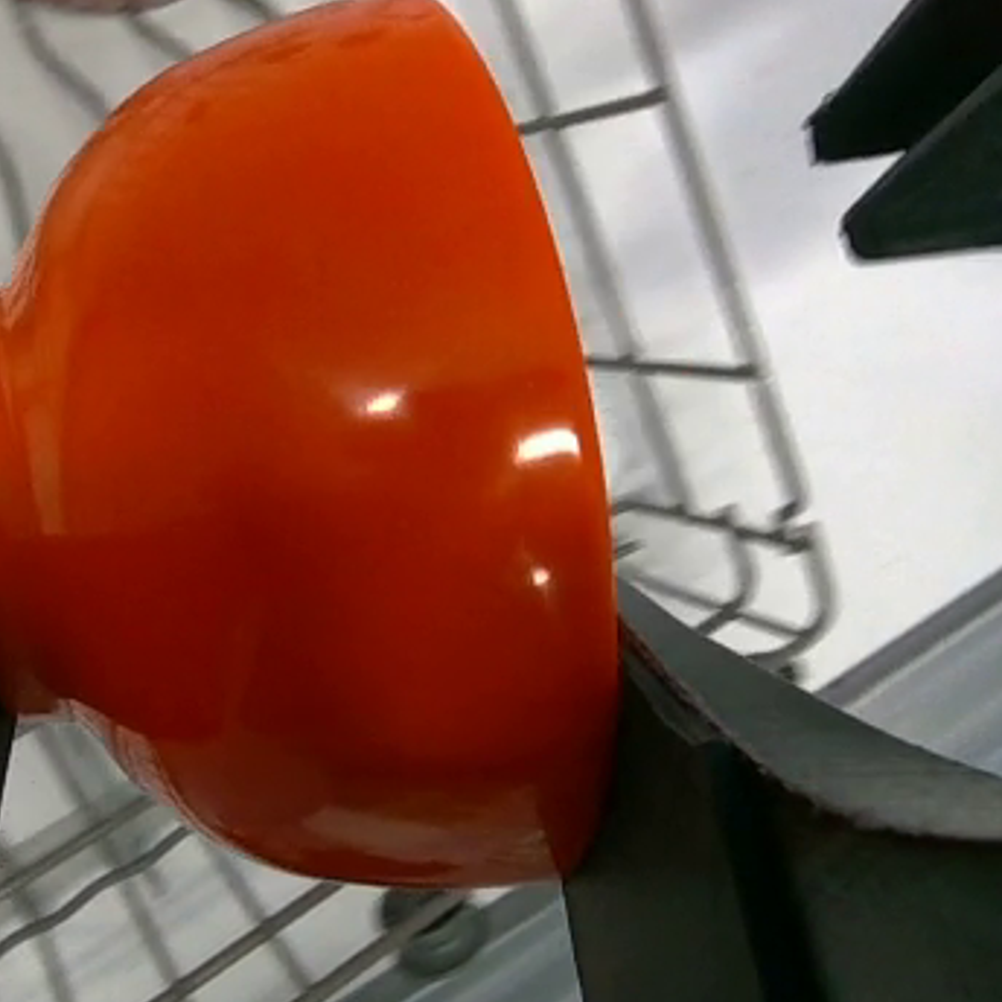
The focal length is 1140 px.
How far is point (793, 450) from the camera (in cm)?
45.5
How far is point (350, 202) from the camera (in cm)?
10.1
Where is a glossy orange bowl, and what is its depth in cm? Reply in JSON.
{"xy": [269, 426], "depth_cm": 9.7}
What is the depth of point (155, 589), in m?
0.103
